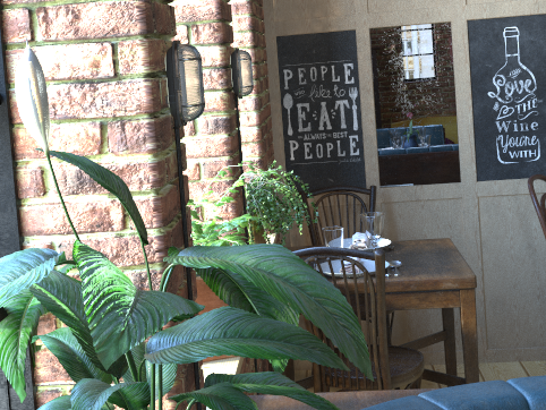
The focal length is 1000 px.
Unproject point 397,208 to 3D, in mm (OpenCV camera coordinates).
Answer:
(594, 15, 4882)

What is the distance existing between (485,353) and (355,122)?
1277mm

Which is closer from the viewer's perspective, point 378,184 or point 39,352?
point 39,352

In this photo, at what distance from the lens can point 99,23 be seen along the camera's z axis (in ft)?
5.29

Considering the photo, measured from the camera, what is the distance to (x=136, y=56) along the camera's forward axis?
1617 mm

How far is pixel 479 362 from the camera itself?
4963 mm

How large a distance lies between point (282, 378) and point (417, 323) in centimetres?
354

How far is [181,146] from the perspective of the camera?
1.90m

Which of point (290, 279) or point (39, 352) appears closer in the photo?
point (290, 279)

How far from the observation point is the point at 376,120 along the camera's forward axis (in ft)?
15.8

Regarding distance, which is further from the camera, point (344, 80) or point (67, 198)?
point (344, 80)

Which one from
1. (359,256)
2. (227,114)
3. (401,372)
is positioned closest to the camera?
(227,114)

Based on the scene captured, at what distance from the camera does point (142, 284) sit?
5.49 feet

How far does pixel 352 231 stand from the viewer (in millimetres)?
4909

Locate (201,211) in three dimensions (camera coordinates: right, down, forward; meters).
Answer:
(-0.21, 0.02, 2.89)

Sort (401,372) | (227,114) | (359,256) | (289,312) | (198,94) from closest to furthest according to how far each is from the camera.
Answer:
(289,312) → (198,94) → (227,114) → (359,256) → (401,372)

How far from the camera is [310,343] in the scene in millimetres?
1325

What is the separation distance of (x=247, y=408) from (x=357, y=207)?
365 cm

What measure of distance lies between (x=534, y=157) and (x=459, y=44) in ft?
2.10

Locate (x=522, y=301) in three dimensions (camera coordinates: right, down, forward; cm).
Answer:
(119, 46, 492)

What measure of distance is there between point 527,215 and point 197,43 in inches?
99.7

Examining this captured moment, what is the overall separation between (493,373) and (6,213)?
356cm

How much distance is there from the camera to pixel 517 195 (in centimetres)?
484
